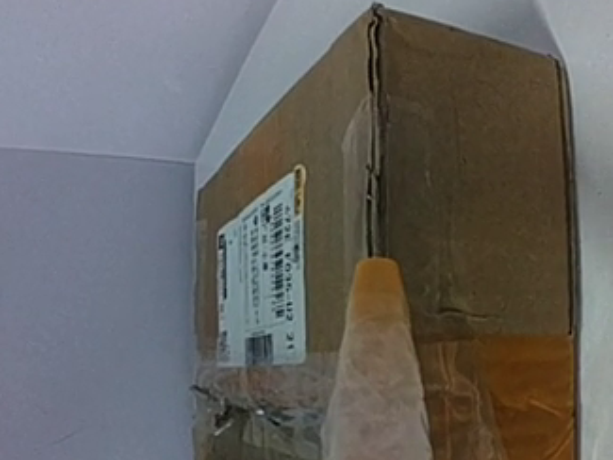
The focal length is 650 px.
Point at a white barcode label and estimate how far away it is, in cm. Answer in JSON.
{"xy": [259, 244], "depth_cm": 26.9}
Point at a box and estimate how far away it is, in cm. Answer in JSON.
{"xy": [417, 149], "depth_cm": 18.0}
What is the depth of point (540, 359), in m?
0.197
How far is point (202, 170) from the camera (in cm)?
78.0
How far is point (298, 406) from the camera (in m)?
0.231
